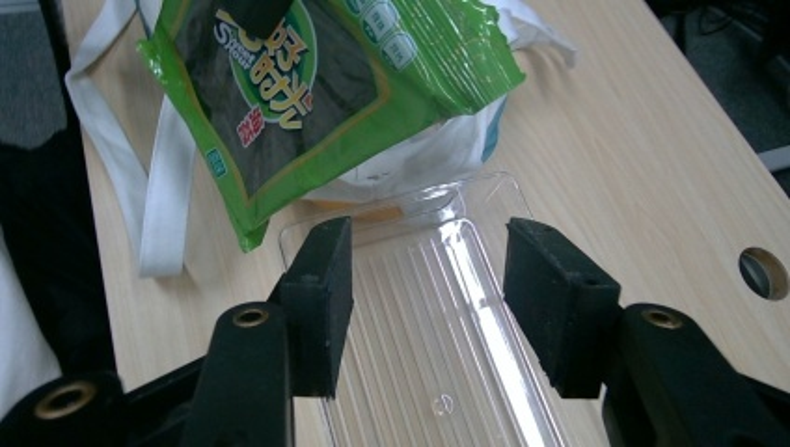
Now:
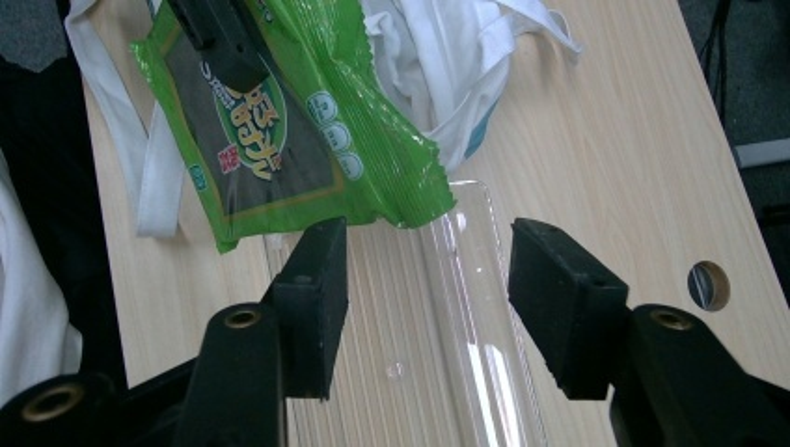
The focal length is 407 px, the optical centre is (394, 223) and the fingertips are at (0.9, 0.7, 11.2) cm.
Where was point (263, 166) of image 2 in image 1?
[291, 115]
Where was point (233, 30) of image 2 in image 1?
out of view
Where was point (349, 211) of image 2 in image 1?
[400, 118]
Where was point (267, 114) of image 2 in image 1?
[293, 50]
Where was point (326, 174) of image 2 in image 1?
[368, 86]
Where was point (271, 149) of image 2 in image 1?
[299, 91]
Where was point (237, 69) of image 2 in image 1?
[257, 2]
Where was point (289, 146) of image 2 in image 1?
[321, 73]
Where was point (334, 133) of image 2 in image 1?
[379, 13]
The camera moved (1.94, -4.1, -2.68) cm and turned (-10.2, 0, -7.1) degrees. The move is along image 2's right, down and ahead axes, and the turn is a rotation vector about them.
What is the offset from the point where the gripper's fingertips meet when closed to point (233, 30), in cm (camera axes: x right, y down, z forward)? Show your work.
In image 1: out of view, so can't triangulate
Depth by eye ≈ 13.6 cm
Right of the camera = (x - centre x) · depth / focal length = (233 - 394) · 13.6 / 407 = -5.4 cm
Down from the camera = (y - centre y) · depth / focal length = (30 - 223) · 13.6 / 407 = -6.4 cm
From the fingertips = (right, down, depth) - fingertips = (-5.4, -6.4, 13.6) - (0.9, 0.7, 11.2) = (-6.3, -7.1, 2.4) cm
If I closed now, would that point be between the fingertips? no
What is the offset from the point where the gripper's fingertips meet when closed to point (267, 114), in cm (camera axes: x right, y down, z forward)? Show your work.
In image 1: (293, 50)
Lens distortion: small
Corrected for the turn = (293, 50) rotated by (10.2, 0, 7.1) degrees = (312, -56)
Parallax in y = -56 - 114 = -170 px
Pixels from centre = -56 - 223 = -279 px
Depth = (focal length · move down - pixels from centre · move ahead) / parallax = (407 · (-4.1) - (-279) · (-2.68)) / (-170) = (-1668.7 - 747.72) / (-170) = -2416.42 / (-170) = 14.2 cm
Right of the camera = (x - centre x) · depth / focal length = (267 - 394) · 14.2 / 407 = -4.4 cm
Down from the camera = (y - centre y) · depth / focal length = (114 - 223) · 14.2 / 407 = -3.8 cm
From the fingertips = (right, down, depth) - fingertips = (-4.4, -3.8, 14.2) - (0.9, 0.7, 11.2) = (-5.3, -4.5, 3.0) cm
If I closed now, would that point be between the fingertips? no
